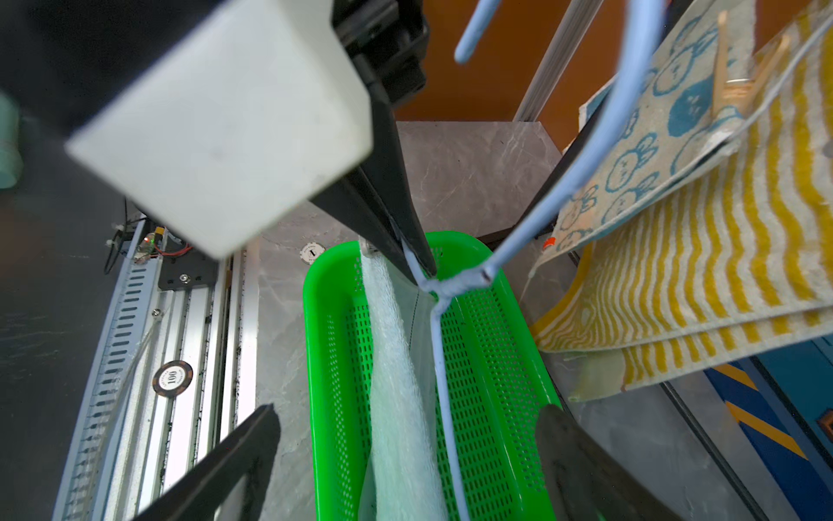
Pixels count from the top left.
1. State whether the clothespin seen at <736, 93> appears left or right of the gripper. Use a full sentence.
The lateral correction needed for the clothespin seen at <736, 93> is to the right.
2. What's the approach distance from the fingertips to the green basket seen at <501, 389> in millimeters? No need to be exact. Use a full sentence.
The approach-axis offset between the TCP and the green basket seen at <501, 389> is 215 millimeters.
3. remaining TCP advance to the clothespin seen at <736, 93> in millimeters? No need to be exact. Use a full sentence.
Looking down the gripper's axis, the fingertips are behind the clothespin seen at <736, 93> by 164 millimeters.
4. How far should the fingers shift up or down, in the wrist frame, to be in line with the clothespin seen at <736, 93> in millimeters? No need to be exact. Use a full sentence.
The TCP, moving up or down in the tool frame to center on the clothespin seen at <736, 93>, needs to go 91 millimeters up.
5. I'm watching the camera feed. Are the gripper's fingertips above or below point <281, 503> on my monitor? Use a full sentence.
In the image, the gripper's fingertips are above point <281, 503>.
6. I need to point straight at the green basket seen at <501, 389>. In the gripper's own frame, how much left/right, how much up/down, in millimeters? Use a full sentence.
In the tool frame, pointing the fingers straight at the green basket seen at <501, 389> calls for a shift of 124 millimeters to the right and 240 millimeters down.
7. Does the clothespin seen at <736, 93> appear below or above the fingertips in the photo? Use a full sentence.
In the photo, the clothespin seen at <736, 93> is above the fingertips.
